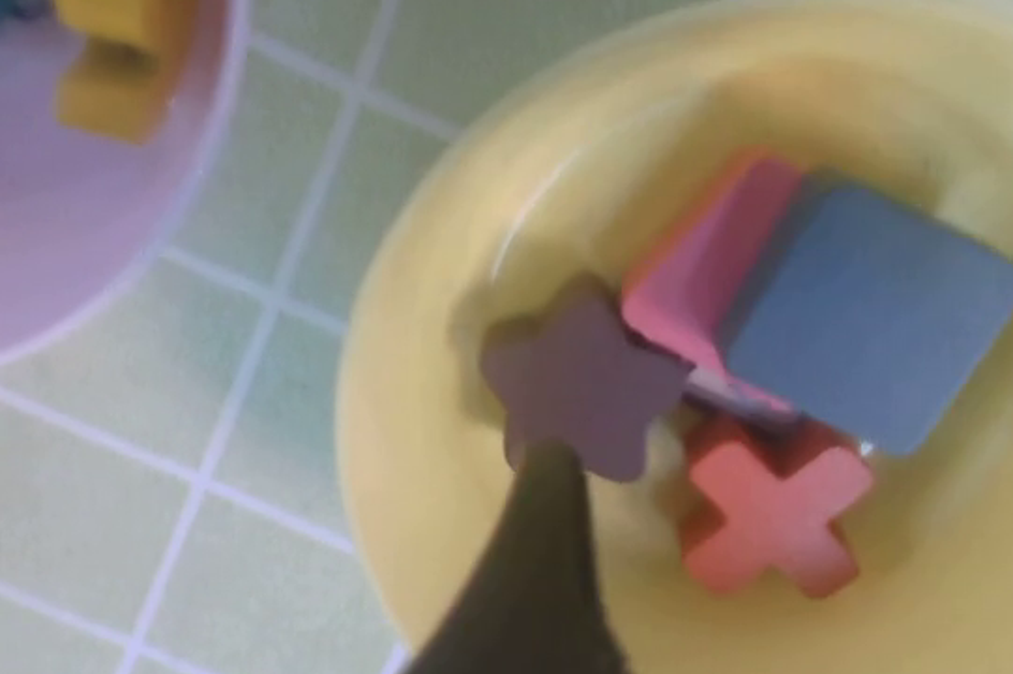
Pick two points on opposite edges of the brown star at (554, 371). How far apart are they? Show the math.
True span ≈ 3.2 cm
Edges: (501, 322), (645, 456)
Apparent span = √((645 - 501)² + (456 - 322)²) = 197 px
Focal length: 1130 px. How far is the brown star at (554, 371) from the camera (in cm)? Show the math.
Distance = focal length × true span / apparent span = 1130 × 3.2 / 197 = 18.4 cm
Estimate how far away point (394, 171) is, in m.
0.194
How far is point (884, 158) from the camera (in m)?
0.177
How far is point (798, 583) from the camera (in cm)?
19.2
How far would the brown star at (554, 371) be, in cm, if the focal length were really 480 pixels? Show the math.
Distance = focal length × true span / apparent span = 480 × 3.2 / 197 = 7.8 cm
